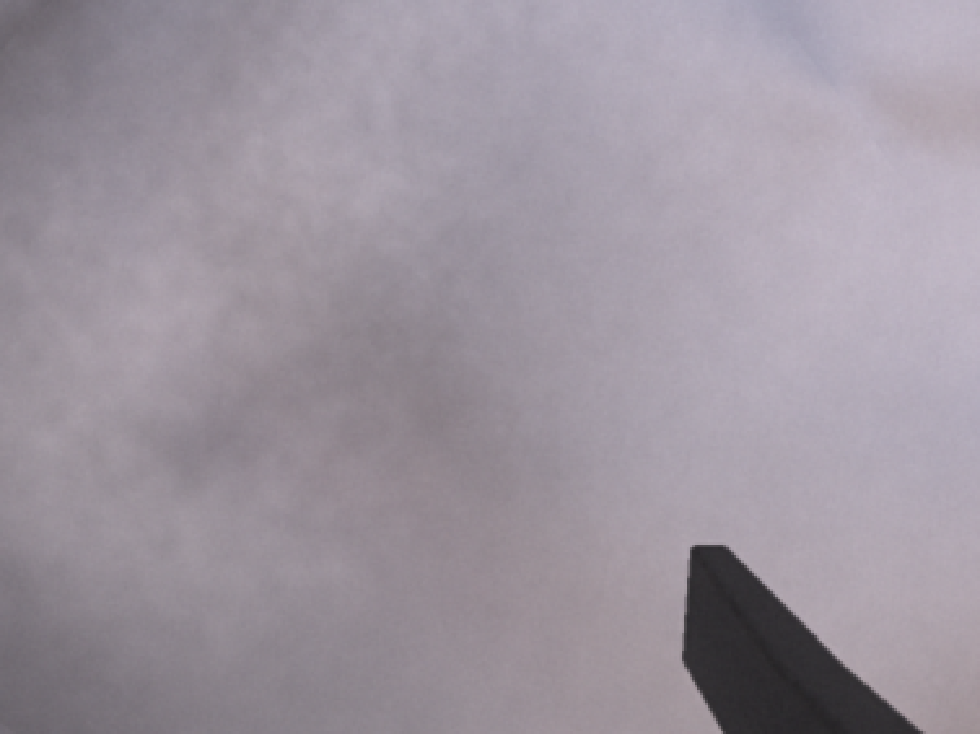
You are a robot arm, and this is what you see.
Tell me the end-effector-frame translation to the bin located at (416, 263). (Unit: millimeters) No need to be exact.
15 mm right, 32 mm up and 43 mm forward
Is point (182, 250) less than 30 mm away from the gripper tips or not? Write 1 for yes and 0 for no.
0
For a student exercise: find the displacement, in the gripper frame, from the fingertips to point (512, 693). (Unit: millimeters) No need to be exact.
31 mm right, 42 mm down and 44 mm forward
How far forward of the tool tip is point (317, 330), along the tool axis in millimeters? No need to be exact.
approximately 43 mm
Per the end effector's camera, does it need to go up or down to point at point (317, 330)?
up
